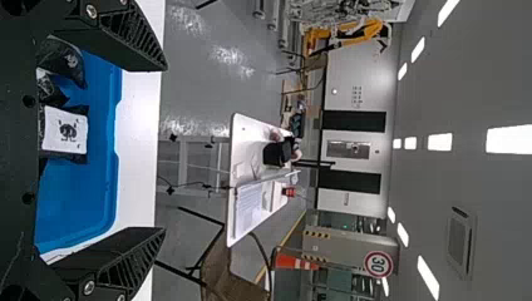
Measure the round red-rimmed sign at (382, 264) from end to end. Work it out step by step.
True span ≈ 45.8 cm
Edges: (364, 264), (393, 264)
Span in pixels = 393 - 364 = 29 px
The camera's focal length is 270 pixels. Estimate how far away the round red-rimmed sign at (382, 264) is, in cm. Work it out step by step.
Distance from the camera = focal length * true span / span in pixels = 270 * 45.8 / 29 = 426.4 cm
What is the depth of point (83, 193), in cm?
41.7
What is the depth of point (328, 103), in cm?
886.1
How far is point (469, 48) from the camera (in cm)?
392.7
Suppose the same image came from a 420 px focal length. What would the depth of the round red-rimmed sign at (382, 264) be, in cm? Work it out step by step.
Distance from the camera = focal length * true span / span in pixels = 420 * 45.8 / 29 = 663.3 cm
